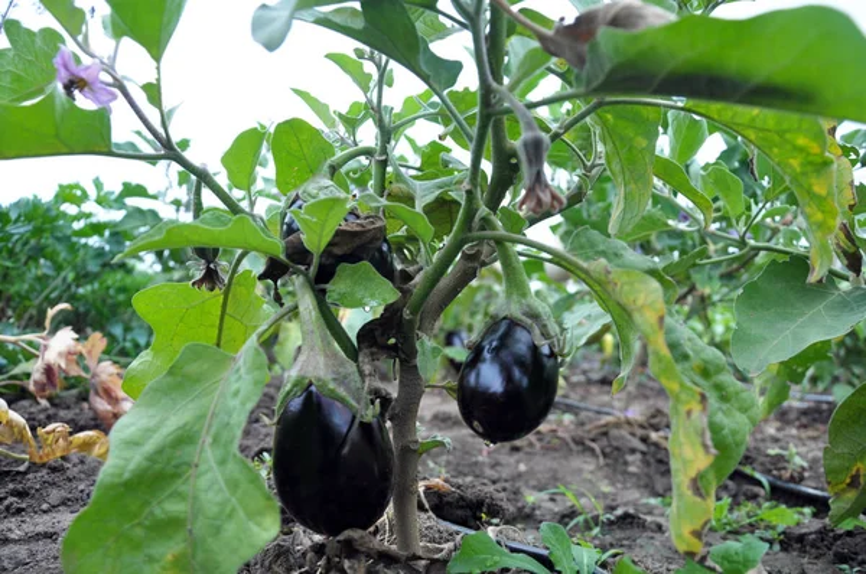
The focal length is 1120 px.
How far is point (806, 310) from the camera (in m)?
1.129
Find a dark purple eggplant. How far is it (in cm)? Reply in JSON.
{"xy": [331, 465], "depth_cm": 87.8}
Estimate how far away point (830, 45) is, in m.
0.673
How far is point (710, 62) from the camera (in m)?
0.708
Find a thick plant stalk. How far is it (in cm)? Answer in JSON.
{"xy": [407, 457], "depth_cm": 101.2}
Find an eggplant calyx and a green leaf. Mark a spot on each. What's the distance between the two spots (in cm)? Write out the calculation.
Eggplant calyx: pixel (322, 362), depth ≈ 89.4 cm
Green leaf: pixel (181, 476), depth ≈ 81.2 cm
Difference across the image ≈ 12.2 cm
Depth difference = 89.4 - 81.2 = 8.2 cm
Total distance = sqrt(difference across the image^2 + depth difference^2) = sqrt(12.2^2 + 8.2^2) = 14.7 cm
